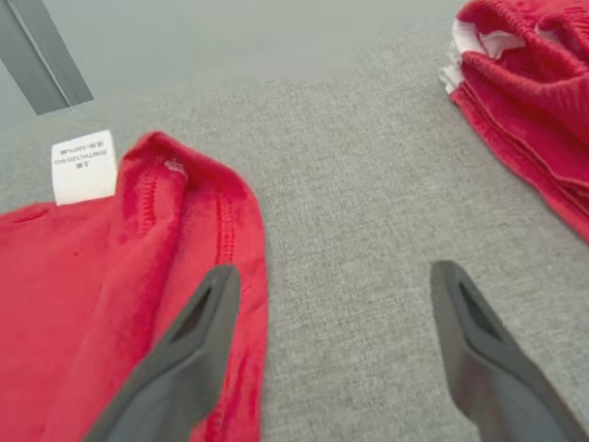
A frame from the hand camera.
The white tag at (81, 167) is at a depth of 21 cm.
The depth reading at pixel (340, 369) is 14 cm.
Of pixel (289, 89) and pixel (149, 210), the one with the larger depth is pixel (289, 89).
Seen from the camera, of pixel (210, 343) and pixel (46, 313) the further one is pixel (46, 313).
